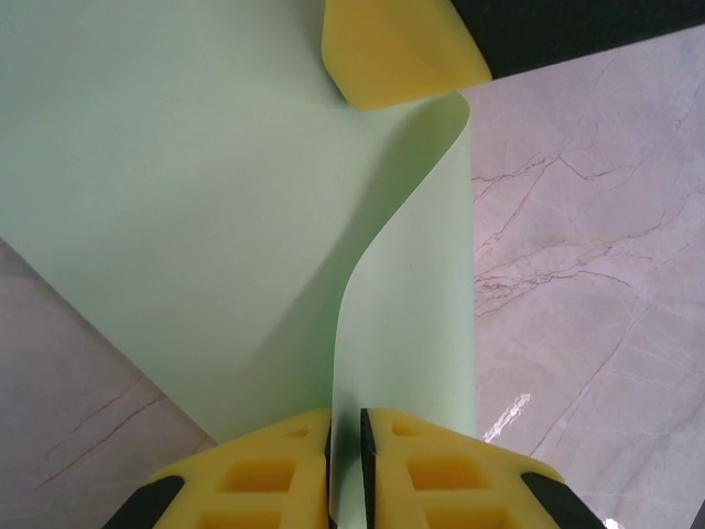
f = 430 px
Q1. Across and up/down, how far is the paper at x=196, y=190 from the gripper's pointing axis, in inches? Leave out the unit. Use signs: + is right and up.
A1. -1.1, 1.9

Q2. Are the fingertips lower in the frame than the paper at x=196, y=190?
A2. yes

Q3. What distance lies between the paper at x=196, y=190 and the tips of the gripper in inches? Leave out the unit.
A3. 2.3

